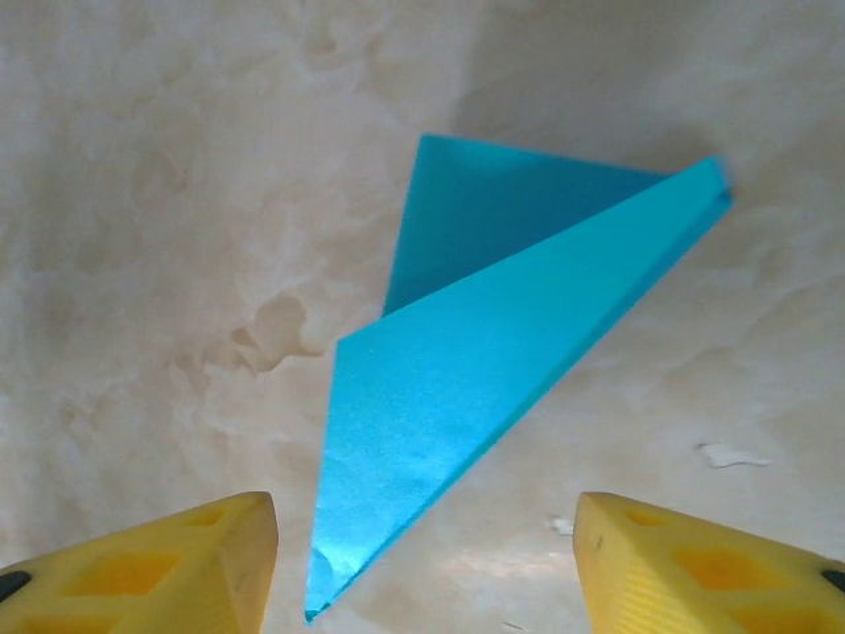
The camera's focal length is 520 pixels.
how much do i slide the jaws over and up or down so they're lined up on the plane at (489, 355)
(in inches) right 0.7; up 0.2
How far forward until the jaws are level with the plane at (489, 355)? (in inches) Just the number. 1.9
